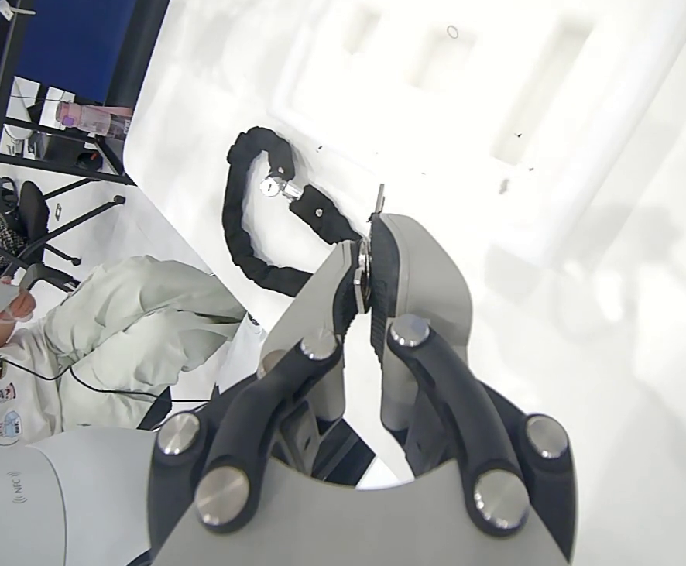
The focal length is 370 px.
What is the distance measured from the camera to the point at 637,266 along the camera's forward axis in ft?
0.70

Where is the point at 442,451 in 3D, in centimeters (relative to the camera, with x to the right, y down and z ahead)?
(2.0, 3.4, 7.7)

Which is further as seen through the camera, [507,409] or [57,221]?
[57,221]

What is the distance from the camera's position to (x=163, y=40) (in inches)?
23.96

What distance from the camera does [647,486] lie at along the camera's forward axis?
0.21m

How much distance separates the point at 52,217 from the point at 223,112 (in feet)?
9.34

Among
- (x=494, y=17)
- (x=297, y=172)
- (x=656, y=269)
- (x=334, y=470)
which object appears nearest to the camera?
(x=656, y=269)

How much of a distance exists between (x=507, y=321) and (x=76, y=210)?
2880 mm

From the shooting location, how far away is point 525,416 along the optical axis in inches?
3.03

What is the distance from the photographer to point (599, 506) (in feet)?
0.76

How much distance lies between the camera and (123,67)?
1.23 metres

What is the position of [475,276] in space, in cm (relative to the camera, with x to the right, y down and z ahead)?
(10.1, -0.4, 28.3)

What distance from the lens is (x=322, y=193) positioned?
1.191ft

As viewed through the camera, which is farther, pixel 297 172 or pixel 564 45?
pixel 297 172

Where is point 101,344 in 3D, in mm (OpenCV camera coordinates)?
(-566, 143, 915)

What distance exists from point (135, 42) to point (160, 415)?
3.849 ft

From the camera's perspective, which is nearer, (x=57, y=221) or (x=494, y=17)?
(x=494, y=17)

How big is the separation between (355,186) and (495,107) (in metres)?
0.15

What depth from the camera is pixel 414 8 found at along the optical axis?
10.80 inches

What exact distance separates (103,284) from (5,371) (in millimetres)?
292

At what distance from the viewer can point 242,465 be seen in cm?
6.8

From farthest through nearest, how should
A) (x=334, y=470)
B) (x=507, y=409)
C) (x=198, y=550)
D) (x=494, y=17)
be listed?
(x=334, y=470) > (x=494, y=17) > (x=507, y=409) > (x=198, y=550)

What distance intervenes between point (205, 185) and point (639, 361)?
517mm
